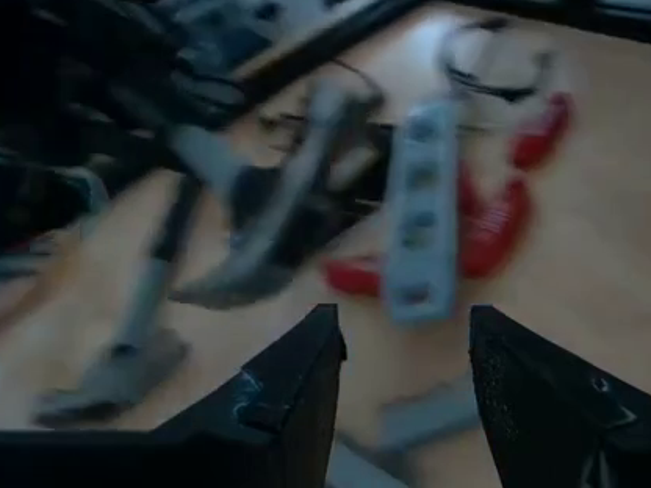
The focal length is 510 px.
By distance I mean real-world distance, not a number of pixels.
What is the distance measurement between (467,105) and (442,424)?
29.1 cm

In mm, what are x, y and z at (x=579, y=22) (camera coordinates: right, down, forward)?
(225, -196, 430)

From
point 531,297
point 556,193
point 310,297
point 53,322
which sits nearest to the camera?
point 531,297

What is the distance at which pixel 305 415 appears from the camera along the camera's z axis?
0.220 ft

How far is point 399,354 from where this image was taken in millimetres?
279

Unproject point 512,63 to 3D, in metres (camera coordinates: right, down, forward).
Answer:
(0.169, -0.163, 0.445)

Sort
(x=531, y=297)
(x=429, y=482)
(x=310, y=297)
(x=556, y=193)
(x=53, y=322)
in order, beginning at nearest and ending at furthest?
(x=429, y=482) → (x=531, y=297) → (x=556, y=193) → (x=310, y=297) → (x=53, y=322)

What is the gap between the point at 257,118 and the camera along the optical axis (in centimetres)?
61.5

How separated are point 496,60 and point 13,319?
1.739 ft

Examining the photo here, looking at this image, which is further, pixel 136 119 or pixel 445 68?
pixel 445 68

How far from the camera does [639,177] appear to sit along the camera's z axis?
28.8 cm

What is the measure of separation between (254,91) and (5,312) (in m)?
0.366

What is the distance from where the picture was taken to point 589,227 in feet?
0.917

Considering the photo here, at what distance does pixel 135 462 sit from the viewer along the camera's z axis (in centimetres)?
3.5

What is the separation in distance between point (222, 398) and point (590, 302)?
9.15 inches

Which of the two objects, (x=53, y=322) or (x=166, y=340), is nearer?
(x=166, y=340)

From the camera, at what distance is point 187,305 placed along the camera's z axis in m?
0.403

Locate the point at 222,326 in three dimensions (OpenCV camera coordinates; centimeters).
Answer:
(-7.2, 5.8, 36.6)

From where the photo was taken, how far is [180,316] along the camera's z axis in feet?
1.300

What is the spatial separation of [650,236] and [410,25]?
17.90 inches

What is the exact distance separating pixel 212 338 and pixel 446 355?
17.3cm

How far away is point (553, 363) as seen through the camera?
7.4 centimetres

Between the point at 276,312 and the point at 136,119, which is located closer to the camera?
the point at 136,119
